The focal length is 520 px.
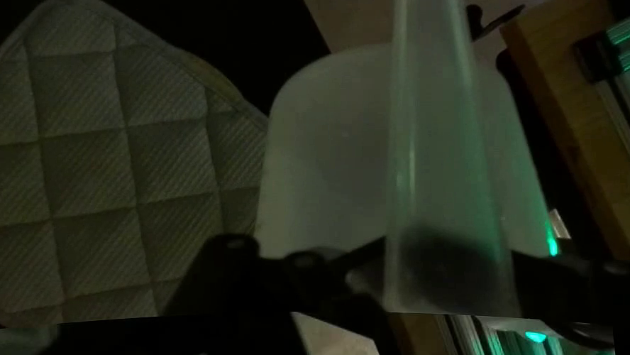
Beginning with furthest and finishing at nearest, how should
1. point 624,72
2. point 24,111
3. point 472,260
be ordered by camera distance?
point 624,72, point 24,111, point 472,260

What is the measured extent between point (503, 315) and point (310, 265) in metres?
0.043

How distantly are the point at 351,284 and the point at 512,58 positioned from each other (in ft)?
1.227

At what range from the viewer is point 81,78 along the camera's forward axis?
34.8 centimetres

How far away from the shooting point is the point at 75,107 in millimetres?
346

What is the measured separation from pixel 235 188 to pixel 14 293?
15.3 cm

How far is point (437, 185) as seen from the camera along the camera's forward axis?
142 mm

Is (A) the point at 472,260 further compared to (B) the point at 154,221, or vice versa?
(B) the point at 154,221

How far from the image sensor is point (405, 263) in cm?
12.3

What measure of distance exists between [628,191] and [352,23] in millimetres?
769

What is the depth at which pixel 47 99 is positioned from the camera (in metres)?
0.344

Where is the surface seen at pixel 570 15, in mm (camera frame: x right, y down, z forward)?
(208, -132, 422)

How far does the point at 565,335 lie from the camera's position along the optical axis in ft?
0.296

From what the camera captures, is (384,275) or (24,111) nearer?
(384,275)

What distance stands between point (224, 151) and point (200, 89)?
4.6cm

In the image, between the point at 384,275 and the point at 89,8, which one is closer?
the point at 384,275

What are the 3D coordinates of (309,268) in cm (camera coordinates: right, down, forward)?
(-0.1, 2.1, 12.0)

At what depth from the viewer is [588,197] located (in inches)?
16.62

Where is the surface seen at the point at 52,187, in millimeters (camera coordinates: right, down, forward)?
(-170, 6, 340)

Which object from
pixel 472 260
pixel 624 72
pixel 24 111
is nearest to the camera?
pixel 472 260

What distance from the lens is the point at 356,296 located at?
118 millimetres

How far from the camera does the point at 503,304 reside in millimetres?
104

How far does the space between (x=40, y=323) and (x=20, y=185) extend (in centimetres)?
8.9
